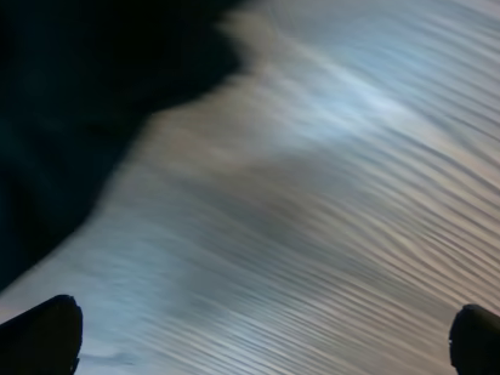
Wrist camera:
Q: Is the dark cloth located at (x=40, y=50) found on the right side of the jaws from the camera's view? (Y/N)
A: N
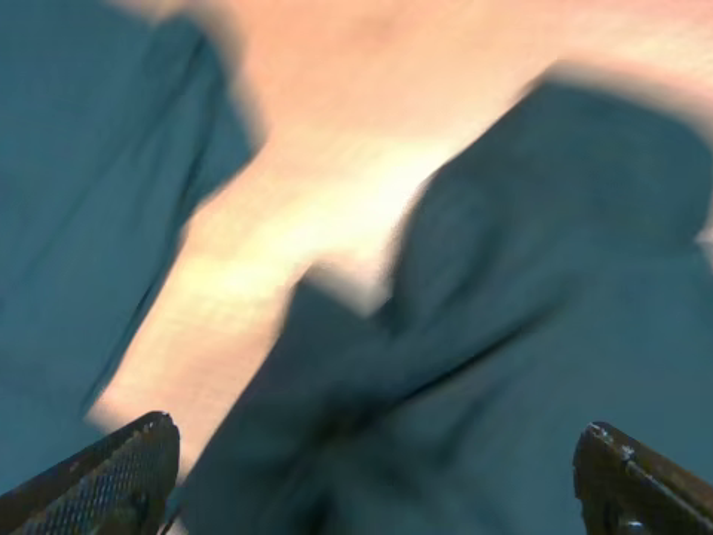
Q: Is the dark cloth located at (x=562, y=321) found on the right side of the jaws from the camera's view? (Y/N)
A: Y
